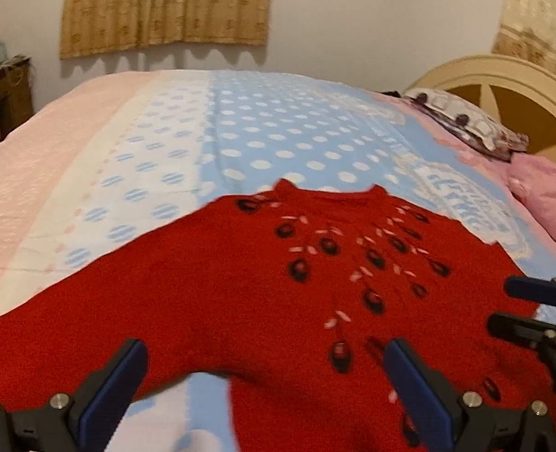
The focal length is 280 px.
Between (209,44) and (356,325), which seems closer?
(356,325)

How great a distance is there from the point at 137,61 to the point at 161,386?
2.202 m

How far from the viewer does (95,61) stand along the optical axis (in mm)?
1504

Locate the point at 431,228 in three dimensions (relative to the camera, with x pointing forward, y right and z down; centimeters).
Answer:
(36.5, 22.1, -0.2)

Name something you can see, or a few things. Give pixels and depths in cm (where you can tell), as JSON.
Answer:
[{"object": "blue polka-dot bedspread", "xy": [273, 130], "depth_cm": 55.7}, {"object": "cream headboard", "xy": [517, 84]}]

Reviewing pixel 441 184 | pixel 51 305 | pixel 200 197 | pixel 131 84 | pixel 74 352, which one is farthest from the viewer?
pixel 131 84

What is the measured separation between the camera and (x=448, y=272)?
0.291 meters

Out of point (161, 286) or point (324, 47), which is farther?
point (324, 47)

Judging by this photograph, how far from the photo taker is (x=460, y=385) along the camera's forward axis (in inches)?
6.78

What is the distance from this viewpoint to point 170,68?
5.723 ft

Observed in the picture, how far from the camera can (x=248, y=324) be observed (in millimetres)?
203

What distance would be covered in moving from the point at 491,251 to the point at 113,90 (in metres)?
1.067

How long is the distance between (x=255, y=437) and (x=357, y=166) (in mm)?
446

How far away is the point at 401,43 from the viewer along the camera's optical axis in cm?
168.9

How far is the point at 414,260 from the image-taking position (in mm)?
303

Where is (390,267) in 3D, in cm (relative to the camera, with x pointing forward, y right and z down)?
(28.8, 12.4, 4.3)

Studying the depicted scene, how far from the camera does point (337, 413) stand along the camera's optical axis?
0.503 ft

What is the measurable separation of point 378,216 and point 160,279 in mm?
282
